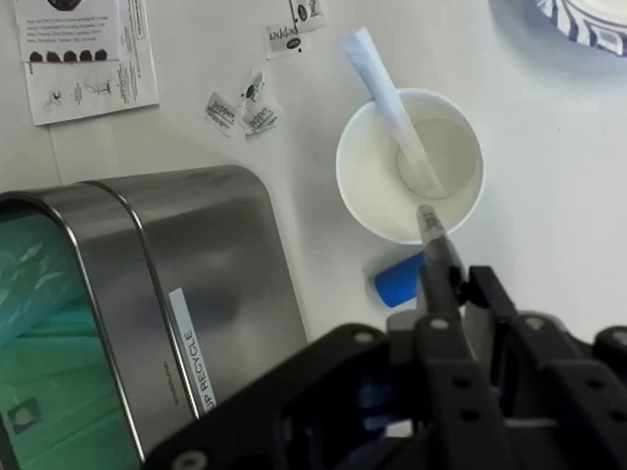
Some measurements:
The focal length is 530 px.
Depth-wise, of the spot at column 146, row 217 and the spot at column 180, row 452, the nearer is the spot at column 180, row 452.
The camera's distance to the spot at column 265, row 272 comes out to 0.433 metres.
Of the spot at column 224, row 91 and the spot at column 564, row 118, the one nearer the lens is the spot at column 564, row 118.
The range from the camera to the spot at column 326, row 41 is 0.424 metres.
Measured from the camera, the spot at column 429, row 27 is 0.393 metres away.
